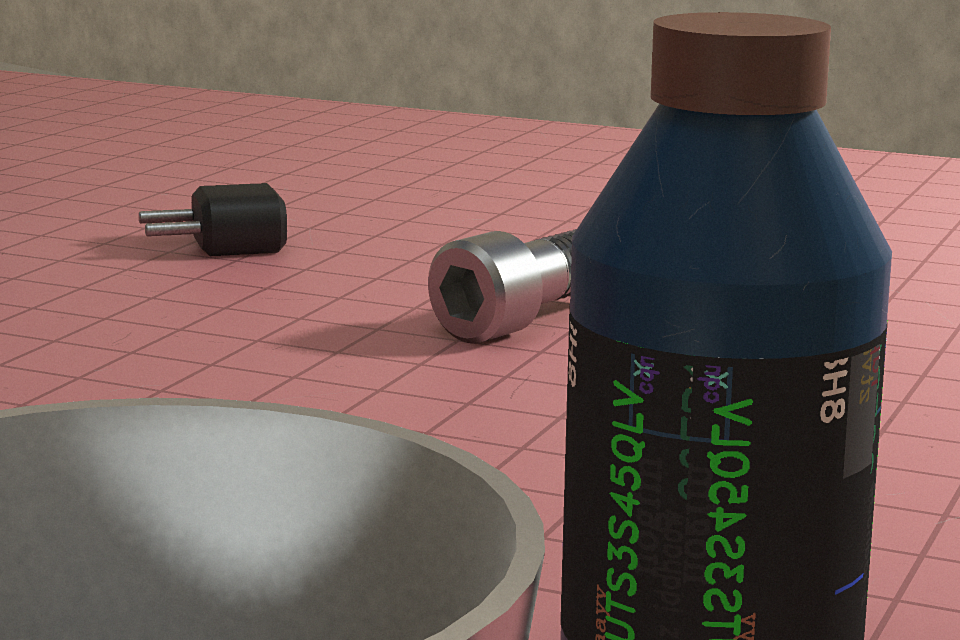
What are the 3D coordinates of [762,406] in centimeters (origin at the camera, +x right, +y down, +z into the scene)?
(4.7, 1.4, 33.3)

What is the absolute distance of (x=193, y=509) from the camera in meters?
0.257

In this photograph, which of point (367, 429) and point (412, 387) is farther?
point (412, 387)

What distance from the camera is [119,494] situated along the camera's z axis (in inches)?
10.08

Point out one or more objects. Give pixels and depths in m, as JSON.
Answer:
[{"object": "charger", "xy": [226, 220], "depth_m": 0.683}]

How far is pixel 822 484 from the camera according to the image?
0.341m

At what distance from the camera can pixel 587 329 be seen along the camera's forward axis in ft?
1.135

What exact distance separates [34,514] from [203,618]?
25mm

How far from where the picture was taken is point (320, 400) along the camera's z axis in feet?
1.785

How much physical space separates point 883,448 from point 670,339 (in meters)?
0.197

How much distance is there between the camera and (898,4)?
3.282 meters

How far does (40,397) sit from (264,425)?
30.3cm

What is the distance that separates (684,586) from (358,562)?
106 millimetres

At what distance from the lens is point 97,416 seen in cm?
25.4

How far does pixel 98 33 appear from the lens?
15.403ft

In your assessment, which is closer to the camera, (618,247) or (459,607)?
(459,607)

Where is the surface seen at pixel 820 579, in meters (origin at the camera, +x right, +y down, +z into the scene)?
(0.058, 0.045, 0.346)

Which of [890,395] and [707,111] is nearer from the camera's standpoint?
[707,111]
